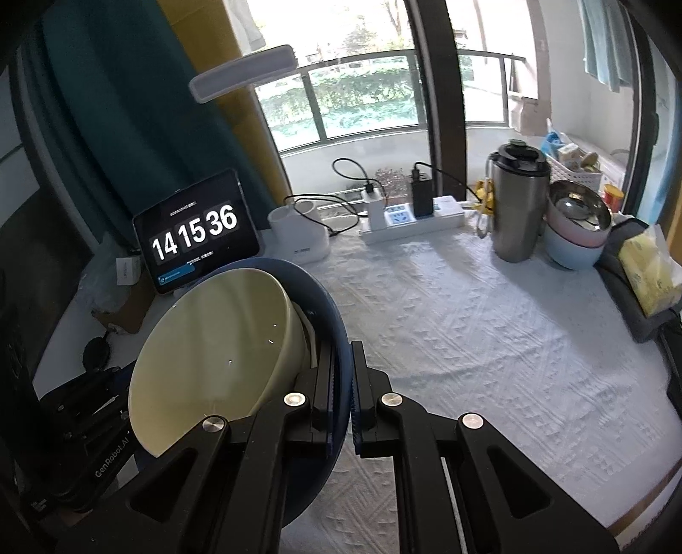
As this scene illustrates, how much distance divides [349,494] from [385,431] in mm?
200

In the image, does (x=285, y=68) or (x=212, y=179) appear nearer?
(x=285, y=68)

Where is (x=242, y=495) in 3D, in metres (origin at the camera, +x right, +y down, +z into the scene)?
(-0.022, 0.049, 0.041)

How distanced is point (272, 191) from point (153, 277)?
0.301 metres

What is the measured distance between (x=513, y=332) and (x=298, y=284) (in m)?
0.274

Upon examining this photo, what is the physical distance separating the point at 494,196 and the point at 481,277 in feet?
0.383

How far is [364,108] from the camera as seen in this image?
1.623 metres

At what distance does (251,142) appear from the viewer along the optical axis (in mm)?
391

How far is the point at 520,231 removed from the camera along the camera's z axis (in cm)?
30.0

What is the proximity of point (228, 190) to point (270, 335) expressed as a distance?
1.274 ft

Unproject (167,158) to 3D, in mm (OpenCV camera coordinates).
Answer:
(-341, -235, 395)

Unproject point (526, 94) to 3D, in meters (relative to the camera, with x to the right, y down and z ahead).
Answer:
(1.459, -1.434, 1.281)

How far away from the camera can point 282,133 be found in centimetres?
174.1

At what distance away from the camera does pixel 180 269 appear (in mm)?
446

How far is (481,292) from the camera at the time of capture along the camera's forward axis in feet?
1.055

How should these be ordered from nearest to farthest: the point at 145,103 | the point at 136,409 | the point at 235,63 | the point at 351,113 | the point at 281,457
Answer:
the point at 281,457 → the point at 136,409 → the point at 235,63 → the point at 145,103 → the point at 351,113

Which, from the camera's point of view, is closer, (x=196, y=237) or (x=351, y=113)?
(x=196, y=237)

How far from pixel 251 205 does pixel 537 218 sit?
48.8 centimetres

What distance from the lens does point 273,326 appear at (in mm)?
143

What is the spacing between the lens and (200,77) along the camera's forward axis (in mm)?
243

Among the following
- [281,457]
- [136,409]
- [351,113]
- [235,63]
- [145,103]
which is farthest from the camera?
[351,113]

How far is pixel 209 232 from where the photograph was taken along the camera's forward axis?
1.461 feet

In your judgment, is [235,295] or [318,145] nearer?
[235,295]
